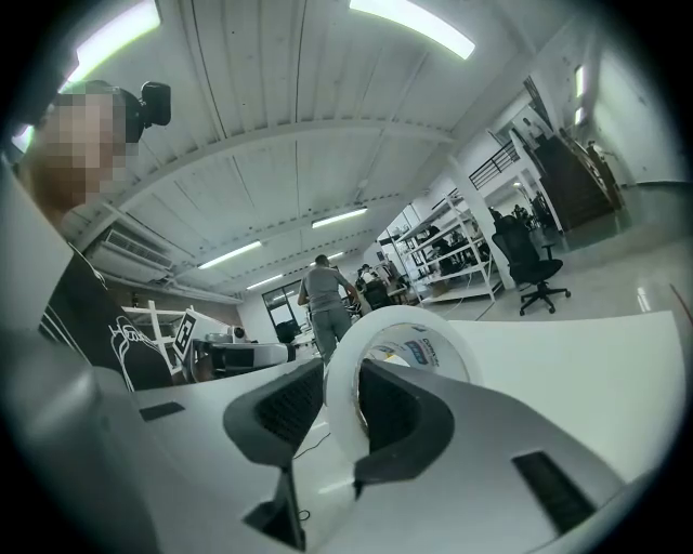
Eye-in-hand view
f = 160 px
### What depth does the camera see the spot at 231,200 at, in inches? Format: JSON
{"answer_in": 47.2}

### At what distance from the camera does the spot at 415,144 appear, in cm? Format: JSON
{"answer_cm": 139.8}

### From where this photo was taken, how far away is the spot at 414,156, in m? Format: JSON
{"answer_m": 1.596}

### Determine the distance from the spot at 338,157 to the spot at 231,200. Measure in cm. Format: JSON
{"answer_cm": 104.0}

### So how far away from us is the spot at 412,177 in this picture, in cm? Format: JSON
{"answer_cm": 205.2}

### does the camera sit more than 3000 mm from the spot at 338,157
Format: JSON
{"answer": false}

